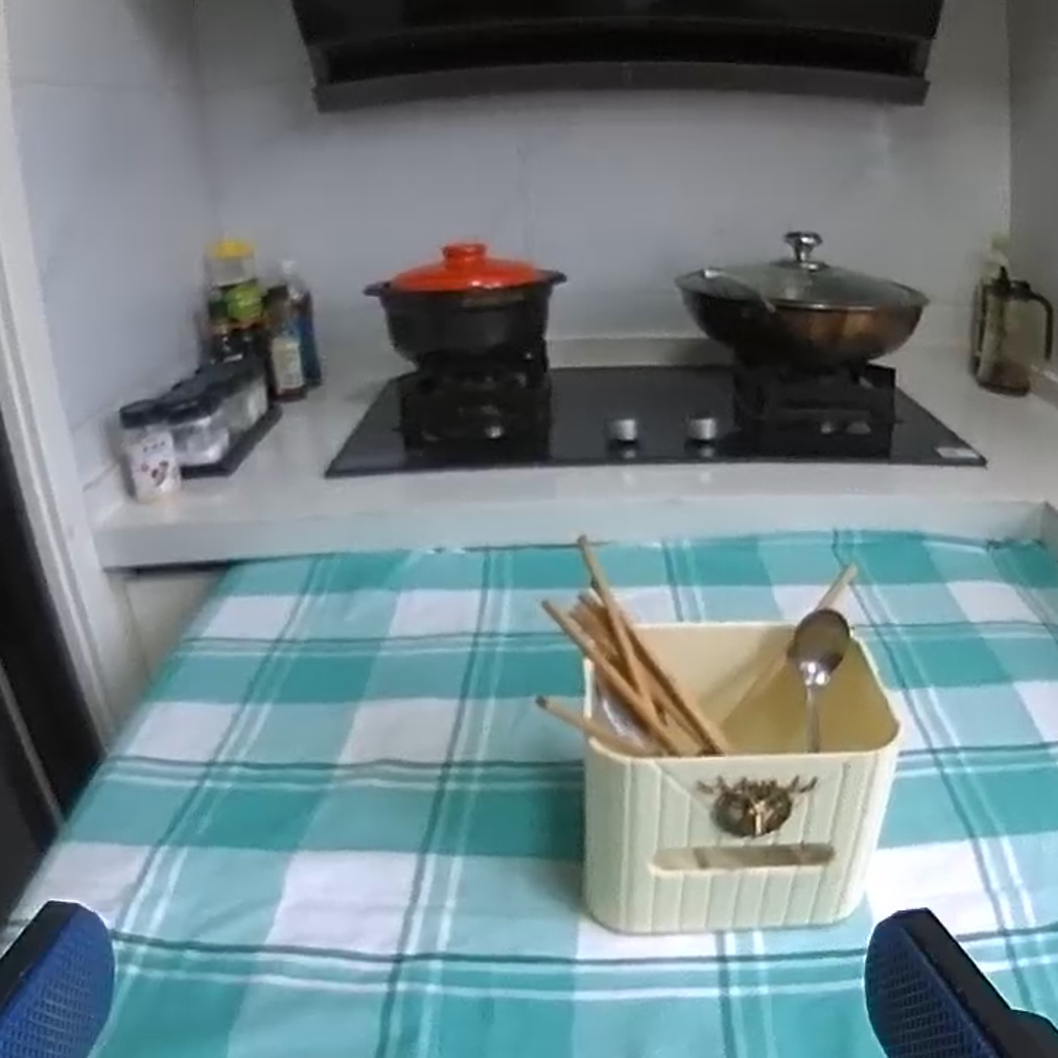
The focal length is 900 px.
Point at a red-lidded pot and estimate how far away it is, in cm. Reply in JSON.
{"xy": [462, 306], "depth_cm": 99.3}
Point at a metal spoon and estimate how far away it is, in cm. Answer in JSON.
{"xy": [820, 642], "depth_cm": 48.9}
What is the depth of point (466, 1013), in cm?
43.9
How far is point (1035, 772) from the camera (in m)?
0.544
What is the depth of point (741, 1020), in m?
0.418
